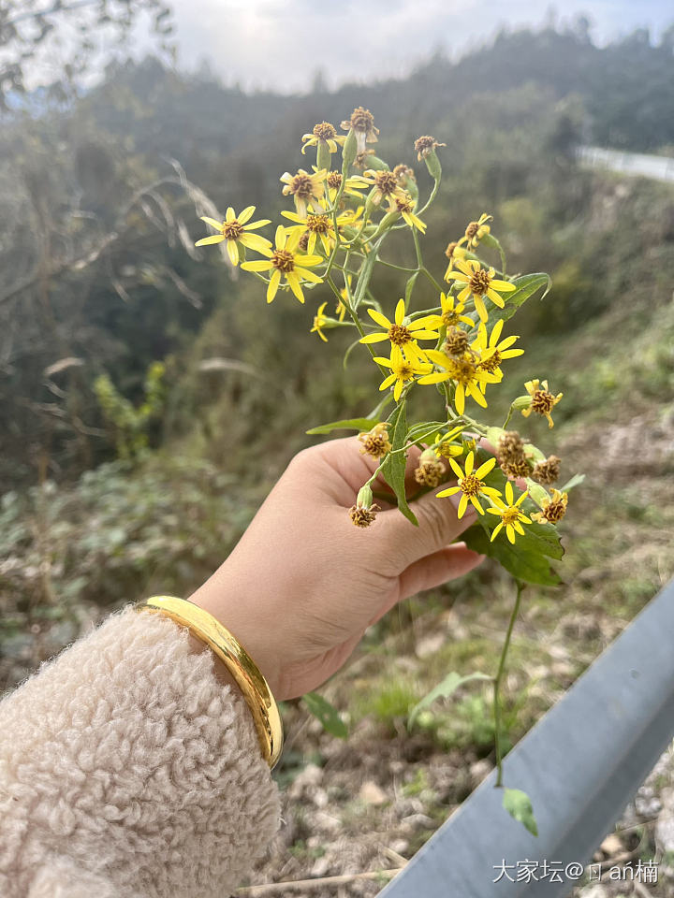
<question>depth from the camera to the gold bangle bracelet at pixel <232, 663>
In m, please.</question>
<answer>0.282 metres, roughly.</answer>
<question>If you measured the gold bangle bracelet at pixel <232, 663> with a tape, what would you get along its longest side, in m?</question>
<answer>Somewhere around 0.077 metres.</answer>
